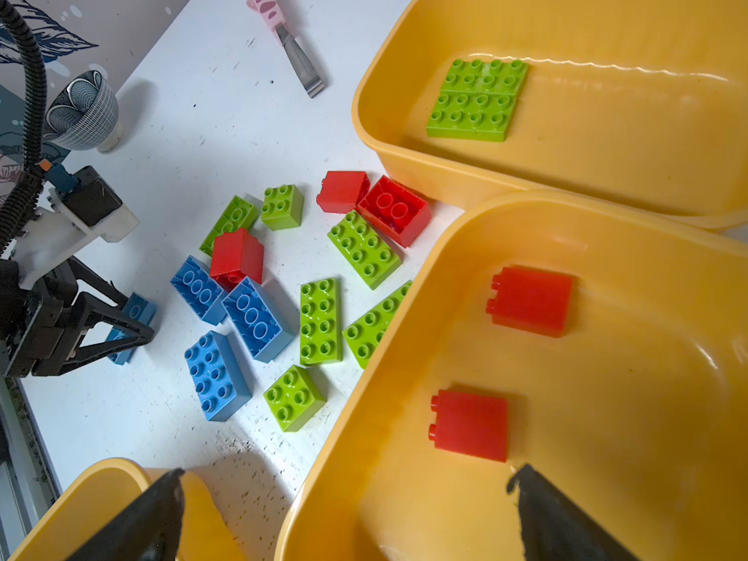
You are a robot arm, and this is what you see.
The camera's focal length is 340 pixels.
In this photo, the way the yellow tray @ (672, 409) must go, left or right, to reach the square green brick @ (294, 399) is left.
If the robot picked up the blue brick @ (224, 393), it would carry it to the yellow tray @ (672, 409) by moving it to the right in the frame.
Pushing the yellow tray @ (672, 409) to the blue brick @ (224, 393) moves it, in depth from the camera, farther
